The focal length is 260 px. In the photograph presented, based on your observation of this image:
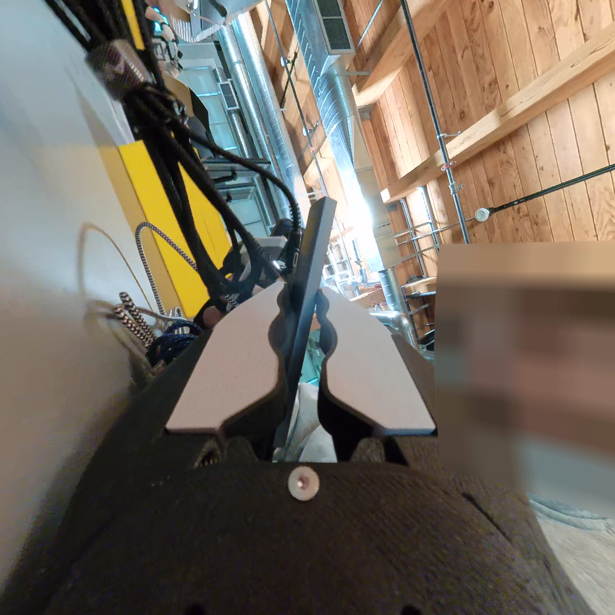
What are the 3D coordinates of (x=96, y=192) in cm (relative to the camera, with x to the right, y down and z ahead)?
(-15.8, -8.6, 19.3)

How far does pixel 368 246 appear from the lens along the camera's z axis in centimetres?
305.7

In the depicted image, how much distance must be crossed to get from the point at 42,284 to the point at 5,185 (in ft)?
0.123

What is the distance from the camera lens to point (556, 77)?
157.0cm

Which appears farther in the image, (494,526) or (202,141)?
(202,141)

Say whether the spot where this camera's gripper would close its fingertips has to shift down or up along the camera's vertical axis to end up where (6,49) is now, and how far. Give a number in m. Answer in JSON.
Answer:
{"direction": "up", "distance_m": 0.123}

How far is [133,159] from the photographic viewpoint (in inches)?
14.80

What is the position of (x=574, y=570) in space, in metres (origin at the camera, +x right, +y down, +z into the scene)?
(0.224, 0.221, 0.217)

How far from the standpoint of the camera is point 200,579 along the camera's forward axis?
39mm

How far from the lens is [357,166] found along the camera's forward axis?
2833mm

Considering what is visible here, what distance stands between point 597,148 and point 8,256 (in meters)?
2.886

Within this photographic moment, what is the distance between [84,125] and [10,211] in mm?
217

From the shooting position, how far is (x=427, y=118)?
2.781m

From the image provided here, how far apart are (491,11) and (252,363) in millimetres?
3367

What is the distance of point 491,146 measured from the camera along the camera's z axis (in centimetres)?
233.4

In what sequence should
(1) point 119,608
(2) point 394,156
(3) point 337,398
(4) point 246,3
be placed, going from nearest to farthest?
(1) point 119,608 < (3) point 337,398 < (4) point 246,3 < (2) point 394,156

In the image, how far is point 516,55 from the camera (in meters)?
1.971

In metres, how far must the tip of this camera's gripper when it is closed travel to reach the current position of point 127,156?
0.405

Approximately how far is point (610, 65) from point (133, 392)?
274.9 cm

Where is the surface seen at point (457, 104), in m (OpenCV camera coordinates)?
(1.429, -1.937, 2.463)

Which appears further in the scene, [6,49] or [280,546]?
[6,49]

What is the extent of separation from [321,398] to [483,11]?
3.421 m

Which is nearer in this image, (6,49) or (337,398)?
(337,398)

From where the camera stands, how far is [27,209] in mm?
99

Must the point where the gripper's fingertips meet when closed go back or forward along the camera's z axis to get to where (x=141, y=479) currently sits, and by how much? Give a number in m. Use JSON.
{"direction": "back", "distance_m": 0.090}

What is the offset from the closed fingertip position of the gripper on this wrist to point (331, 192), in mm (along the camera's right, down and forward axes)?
(456, -2149, 4707)

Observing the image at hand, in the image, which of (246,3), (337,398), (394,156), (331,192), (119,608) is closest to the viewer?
(119,608)
